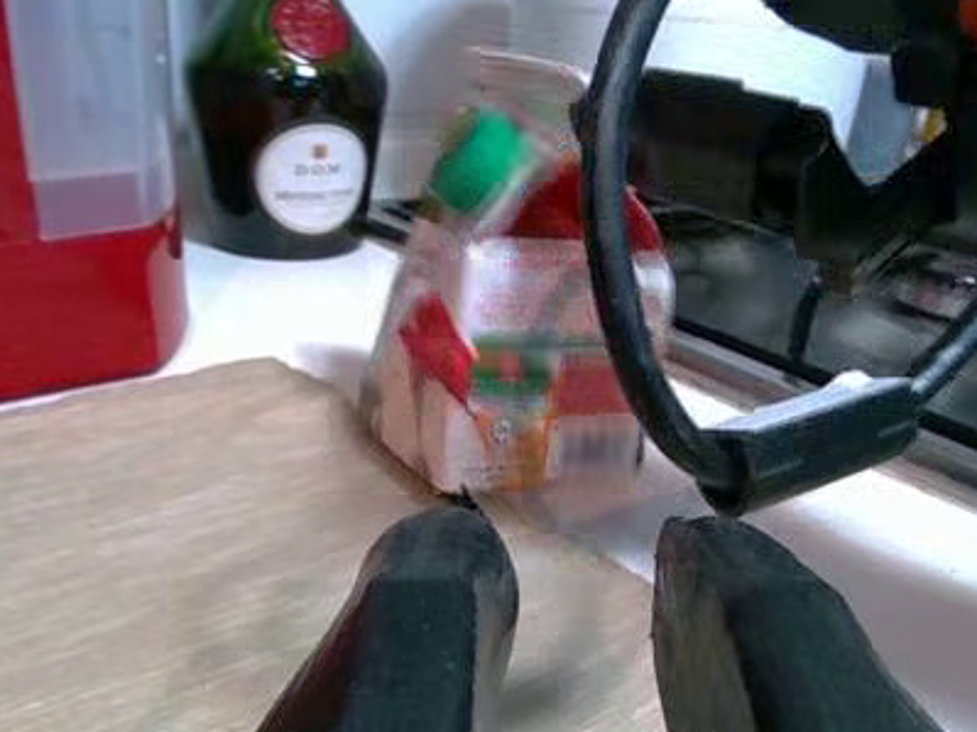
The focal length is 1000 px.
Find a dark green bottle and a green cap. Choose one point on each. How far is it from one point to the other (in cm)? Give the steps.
Dark green bottle: at (287, 82), depth ≈ 46.6 cm
Green cap: at (483, 162), depth ≈ 26.5 cm
Difference in the image plane ≈ 13.4 cm
Depth difference = 46.6 − 26.5 = 20.1 cm
Total distance = √(difference in the image plane² + depth difference²) = √(13.4² + 20.1²) = 24.2 cm
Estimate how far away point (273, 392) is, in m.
0.350
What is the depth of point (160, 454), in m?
0.302
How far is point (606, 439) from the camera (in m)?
0.290
